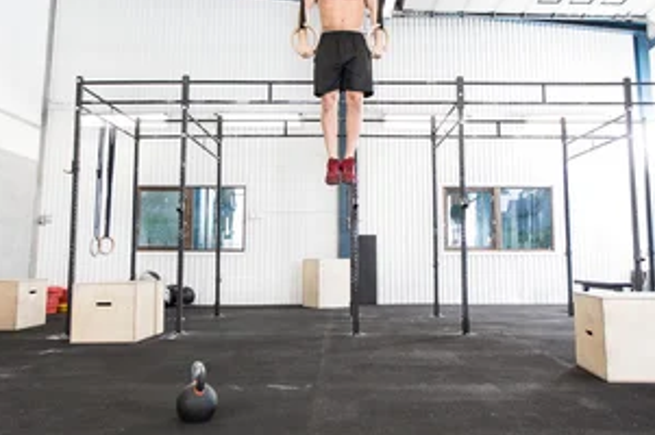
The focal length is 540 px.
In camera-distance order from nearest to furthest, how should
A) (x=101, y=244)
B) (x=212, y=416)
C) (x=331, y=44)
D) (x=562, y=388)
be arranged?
(x=212, y=416) → (x=562, y=388) → (x=331, y=44) → (x=101, y=244)

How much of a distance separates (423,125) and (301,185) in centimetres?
234

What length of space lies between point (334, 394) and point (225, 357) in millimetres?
1449

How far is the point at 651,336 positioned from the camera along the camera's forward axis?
3.08m

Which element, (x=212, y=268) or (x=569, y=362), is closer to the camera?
(x=569, y=362)

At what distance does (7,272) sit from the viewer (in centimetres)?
841

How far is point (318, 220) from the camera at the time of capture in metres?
9.33

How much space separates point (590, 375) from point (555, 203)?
6631mm

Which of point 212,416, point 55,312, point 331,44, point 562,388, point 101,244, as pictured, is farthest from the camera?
point 55,312

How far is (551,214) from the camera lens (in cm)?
932

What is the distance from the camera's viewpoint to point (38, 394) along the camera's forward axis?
306 centimetres

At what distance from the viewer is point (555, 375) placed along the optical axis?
3.33 meters

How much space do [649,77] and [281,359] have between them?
9124mm

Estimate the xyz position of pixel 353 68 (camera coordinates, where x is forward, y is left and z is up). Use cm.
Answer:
(356, -18, 100)

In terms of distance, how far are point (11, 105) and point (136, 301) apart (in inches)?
204

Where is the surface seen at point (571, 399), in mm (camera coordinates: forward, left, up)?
(2754, -1234, -906)

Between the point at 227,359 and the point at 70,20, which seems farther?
the point at 70,20

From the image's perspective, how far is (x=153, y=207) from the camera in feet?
31.4

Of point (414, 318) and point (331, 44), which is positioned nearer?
point (331, 44)

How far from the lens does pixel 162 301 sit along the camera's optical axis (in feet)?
19.1

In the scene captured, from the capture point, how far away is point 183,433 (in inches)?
90.0

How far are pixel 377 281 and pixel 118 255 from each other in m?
4.29

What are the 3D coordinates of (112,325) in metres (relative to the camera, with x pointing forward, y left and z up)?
(5.11, 1.94, -0.96)
